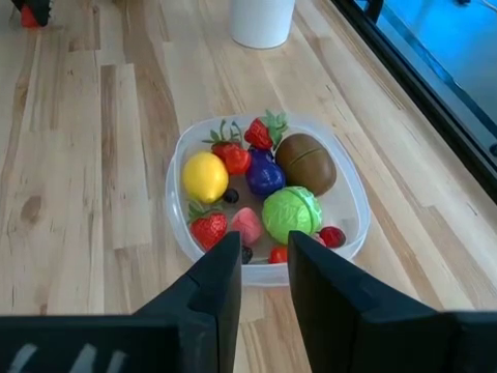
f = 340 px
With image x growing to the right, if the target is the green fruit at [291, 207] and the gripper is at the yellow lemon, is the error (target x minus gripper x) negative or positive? positive
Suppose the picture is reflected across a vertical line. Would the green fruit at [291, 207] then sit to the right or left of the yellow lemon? left
